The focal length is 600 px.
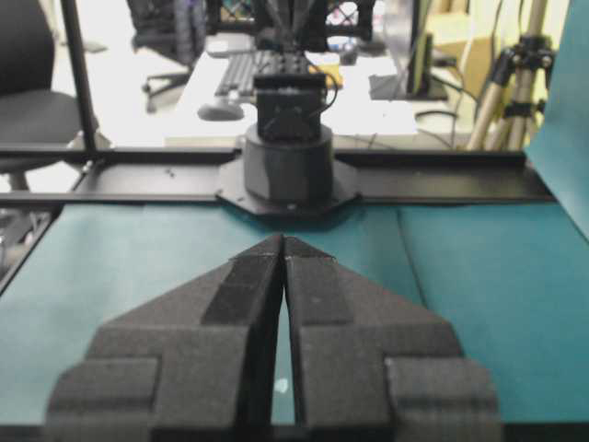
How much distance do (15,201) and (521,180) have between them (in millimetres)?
703

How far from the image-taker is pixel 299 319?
0.10 metres

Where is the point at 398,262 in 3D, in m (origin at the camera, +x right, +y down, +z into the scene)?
(0.122, 0.038, 0.676)

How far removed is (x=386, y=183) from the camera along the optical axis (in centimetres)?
86.0

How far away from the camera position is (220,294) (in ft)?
0.35

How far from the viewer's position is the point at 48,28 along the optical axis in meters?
1.84

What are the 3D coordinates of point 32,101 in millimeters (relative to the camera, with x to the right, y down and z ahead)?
(-780, -386, 1805)

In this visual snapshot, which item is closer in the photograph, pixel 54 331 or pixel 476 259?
pixel 54 331

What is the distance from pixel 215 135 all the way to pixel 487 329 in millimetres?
659

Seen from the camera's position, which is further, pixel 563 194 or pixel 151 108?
pixel 151 108

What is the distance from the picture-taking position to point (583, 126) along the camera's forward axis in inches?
29.21

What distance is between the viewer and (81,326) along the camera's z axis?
576mm

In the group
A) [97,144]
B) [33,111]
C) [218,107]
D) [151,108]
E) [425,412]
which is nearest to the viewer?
[425,412]

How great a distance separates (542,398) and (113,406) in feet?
1.63

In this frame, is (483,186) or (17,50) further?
(17,50)

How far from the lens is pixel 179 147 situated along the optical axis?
92.4 centimetres

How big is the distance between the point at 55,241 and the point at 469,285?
1.561ft

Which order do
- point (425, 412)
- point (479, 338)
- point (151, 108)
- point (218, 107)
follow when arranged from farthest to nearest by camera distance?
1. point (151, 108)
2. point (218, 107)
3. point (479, 338)
4. point (425, 412)

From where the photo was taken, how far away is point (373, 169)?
2.954ft

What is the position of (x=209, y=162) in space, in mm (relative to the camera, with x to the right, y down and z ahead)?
(-123, -101, 904)

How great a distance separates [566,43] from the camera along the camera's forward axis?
770mm

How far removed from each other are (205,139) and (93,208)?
352mm

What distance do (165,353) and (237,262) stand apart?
0.146ft
